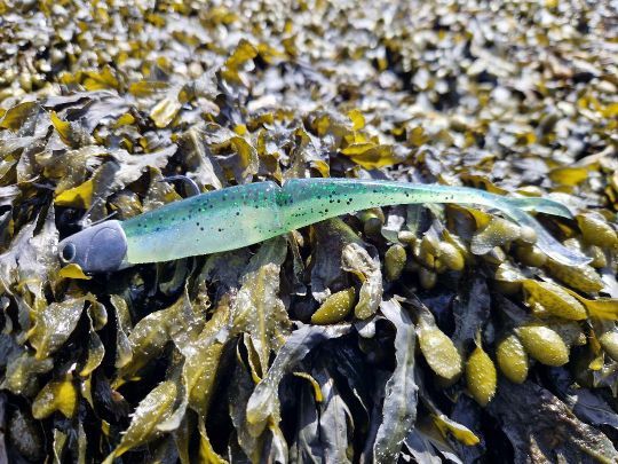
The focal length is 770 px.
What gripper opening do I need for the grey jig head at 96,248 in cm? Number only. 1.3
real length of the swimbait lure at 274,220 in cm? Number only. 15.1
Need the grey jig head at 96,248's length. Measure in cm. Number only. 2.0
